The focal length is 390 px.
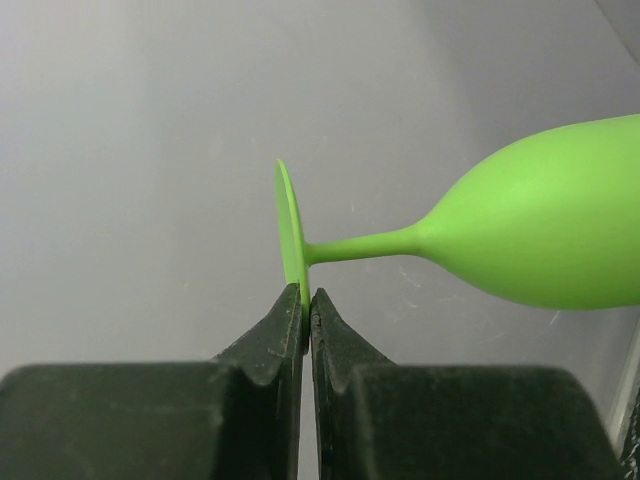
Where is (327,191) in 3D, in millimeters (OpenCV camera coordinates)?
(12, -42, 325)

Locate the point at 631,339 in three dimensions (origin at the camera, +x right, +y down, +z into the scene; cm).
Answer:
(42.8, 13.0, 52.0)

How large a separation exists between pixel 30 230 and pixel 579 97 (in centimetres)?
57.5

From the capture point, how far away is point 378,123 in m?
0.344

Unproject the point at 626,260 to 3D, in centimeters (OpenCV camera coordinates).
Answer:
(10.7, 0.6, 13.2)

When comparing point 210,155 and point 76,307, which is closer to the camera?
point 76,307

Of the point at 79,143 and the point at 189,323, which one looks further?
the point at 189,323

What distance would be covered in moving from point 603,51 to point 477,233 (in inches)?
20.41

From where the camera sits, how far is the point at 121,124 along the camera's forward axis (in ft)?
0.844

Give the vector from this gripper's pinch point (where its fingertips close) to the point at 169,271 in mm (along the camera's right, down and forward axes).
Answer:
(-98, 1, 124)

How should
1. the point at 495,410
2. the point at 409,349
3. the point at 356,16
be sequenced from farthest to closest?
the point at 409,349 → the point at 356,16 → the point at 495,410

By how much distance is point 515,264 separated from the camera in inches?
5.53

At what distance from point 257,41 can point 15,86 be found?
161 millimetres

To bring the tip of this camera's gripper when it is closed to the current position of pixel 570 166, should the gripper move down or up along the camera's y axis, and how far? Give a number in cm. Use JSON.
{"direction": "up", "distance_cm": 4.5}

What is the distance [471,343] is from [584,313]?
20.5 cm

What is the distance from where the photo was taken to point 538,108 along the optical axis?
43.7 cm

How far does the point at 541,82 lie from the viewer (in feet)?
1.435

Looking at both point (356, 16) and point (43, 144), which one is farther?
point (356, 16)

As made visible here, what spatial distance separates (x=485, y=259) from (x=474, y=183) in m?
0.030

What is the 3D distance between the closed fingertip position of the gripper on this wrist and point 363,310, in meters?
0.207

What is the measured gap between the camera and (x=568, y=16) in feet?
1.485

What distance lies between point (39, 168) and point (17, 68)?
0.060 metres

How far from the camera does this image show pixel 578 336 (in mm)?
496

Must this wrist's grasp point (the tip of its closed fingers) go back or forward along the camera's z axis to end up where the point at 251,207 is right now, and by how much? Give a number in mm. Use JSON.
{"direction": "forward", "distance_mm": 149}

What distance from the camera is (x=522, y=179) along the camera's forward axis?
0.139m

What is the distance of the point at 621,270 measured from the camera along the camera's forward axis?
0.438 feet

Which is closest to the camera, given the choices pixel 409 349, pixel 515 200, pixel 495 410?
pixel 495 410
